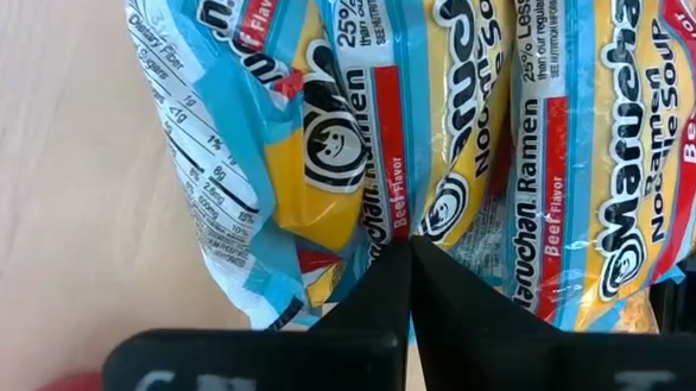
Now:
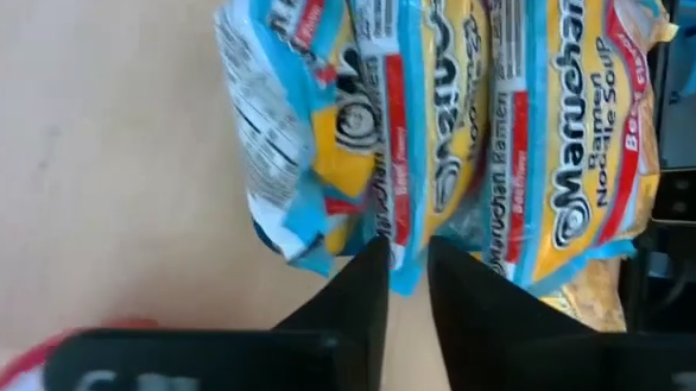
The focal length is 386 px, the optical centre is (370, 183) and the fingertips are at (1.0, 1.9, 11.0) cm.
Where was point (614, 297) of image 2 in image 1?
[652, 321]
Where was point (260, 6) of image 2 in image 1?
out of view
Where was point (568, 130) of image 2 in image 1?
[621, 148]
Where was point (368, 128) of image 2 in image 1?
[355, 154]
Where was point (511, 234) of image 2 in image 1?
[543, 282]
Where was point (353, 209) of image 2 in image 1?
[338, 260]
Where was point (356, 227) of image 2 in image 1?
[346, 270]
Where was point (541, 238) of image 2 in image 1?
[584, 288]
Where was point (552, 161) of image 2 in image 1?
[601, 190]
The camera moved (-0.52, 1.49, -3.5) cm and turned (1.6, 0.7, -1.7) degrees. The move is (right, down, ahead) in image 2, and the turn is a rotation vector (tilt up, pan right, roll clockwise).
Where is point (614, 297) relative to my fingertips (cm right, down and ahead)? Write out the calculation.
Match in image 1: (652, 321)
Lens distortion: small
Without the rotation = (652, 321) rotated by (-1.6, -0.7, 1.7) degrees = (643, 340)
Disparity in y = 340 − 297 = 43 px
Pixels from centre = 340 − 183 = 157 px
Depth = (focal length × move down − pixels from centre × move ahead) ÷ disparity = (386 × 1.49 − 157 × (-3.5)) ÷ 43 = (575.14 − (-549.5)) ÷ 43 = 1124.64 ÷ 43 = 26.2 cm
Right of the camera ≈ 16.8 cm
Down from the camera ≈ 7.9 cm
Offset = (right, down, depth) − fingertips = (16.8, 7.9, 26.2) − (1.0, 1.9, 11.0) = (15.8, 6.0, 15.2) cm
Between the fingers? no
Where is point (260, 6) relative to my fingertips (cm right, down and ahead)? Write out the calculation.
Match in image 1: out of view, so can't triangulate
Depth by eye ≈ 10.6 cm
Right of the camera = (x − centre x) × depth ÷ focal length = (260 − 370) × 10.6 ÷ 386 = -3.0 cm
Down from the camera = (y − centre y) × depth ÷ focal length = (6 − 183) × 10.6 ÷ 386 = -4.9 cm
Offset = (right, down, depth) − fingertips = (-3.0, -4.9, 10.6) − (1.0, 1.9, 11.0) = (-4.0, -6.8, -0.4) cm
Between the fingers? no
